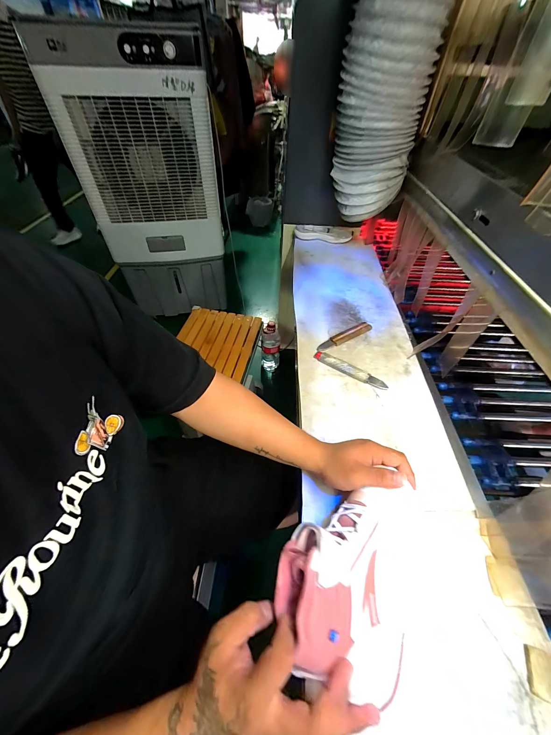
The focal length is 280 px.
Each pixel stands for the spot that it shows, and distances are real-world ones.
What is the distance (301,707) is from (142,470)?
0.866 feet

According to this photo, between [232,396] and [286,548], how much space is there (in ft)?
0.68

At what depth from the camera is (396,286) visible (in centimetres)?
84.0

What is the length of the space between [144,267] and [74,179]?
1.40 metres

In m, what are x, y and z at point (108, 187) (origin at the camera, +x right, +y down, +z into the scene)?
(-0.728, -0.781, 1.197)

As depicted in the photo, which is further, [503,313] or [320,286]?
[320,286]

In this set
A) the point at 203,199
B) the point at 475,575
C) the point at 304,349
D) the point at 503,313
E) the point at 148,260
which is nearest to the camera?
the point at 475,575

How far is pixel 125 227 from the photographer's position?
131.1 centimetres

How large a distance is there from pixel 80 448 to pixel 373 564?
0.32 metres

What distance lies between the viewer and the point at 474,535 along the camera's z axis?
1.319 feet

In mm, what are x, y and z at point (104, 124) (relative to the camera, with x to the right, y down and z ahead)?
(-644, -916, 1038)

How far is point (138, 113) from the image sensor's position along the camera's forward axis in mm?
1020

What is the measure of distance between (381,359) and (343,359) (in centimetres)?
9.2

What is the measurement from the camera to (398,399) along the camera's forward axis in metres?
0.56

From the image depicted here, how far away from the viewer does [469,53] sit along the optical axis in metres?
0.62

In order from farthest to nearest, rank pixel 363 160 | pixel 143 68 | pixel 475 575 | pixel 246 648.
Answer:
pixel 143 68 → pixel 363 160 → pixel 475 575 → pixel 246 648

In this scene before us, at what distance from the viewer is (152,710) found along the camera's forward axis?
0.26 meters

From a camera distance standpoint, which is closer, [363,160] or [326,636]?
[326,636]

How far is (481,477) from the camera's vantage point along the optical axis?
0.51 m

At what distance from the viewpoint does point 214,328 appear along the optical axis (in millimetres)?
1062

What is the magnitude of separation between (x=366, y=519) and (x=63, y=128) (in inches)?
61.24

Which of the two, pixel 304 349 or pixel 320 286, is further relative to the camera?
pixel 320 286

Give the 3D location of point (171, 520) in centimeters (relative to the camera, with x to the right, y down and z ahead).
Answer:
(-16.4, 24.3, 43.5)
